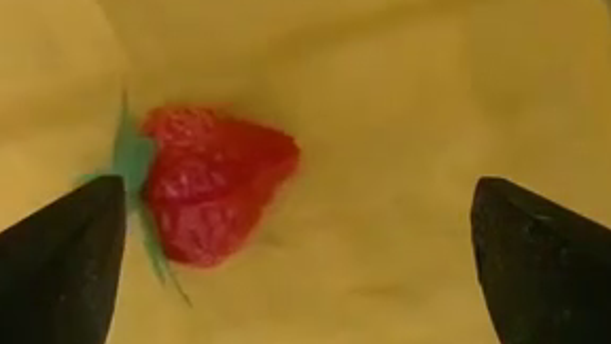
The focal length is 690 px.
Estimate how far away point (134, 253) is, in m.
0.16
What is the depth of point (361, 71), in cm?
15.4
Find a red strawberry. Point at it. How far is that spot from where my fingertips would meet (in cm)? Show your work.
Where the fingertips would meet: at (303, 209), depth ≈ 11.0 cm
Red strawberry: at (225, 158), depth ≈ 13.8 cm
Ahead = object depth - fingertip depth = 13.8 - 11.0 = 2.8 cm
Right of the fingertips ≈ -1.3 cm
Down from the fingertips ≈ -0.5 cm
Distance = √(ahead² + right² + down²) = √(2.8² + (-1.3)² + (-0.5)²) = 3.1 cm
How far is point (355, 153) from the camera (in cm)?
15.4
